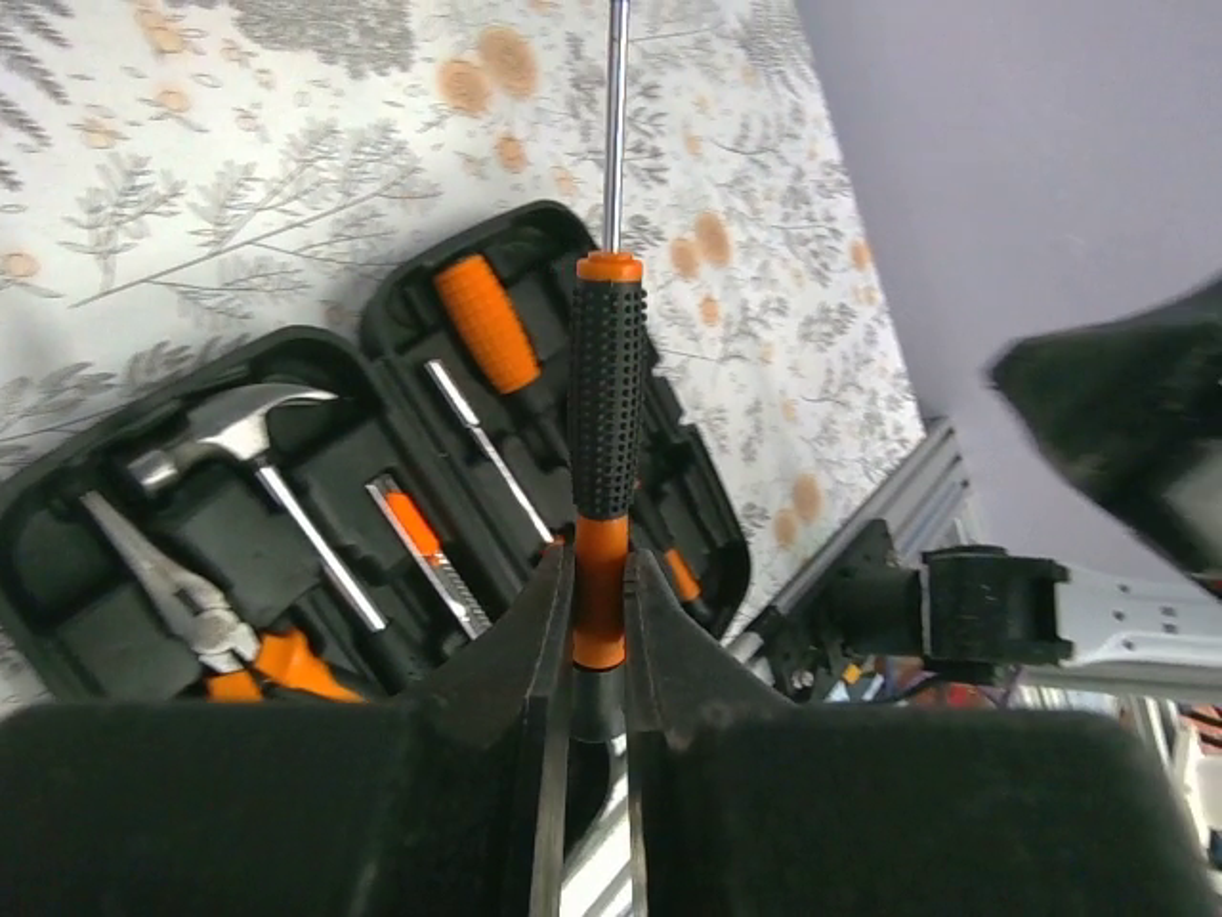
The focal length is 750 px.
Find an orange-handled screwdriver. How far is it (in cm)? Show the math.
Pixel: (608, 295)
Endpoints: (571, 334), (642, 336)
Apparent size = √((642 - 571)² + (336 - 334)²) = 71 px
Actual size ≈ 1.2 cm
Distance = focal length · actual size / apparent size = 750 · 1.2 / 71 = 12.7 cm
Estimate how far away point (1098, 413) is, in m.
0.20
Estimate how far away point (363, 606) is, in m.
0.29
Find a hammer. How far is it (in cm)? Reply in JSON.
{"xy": [226, 428], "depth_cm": 25.6}
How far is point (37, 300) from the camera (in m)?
0.24
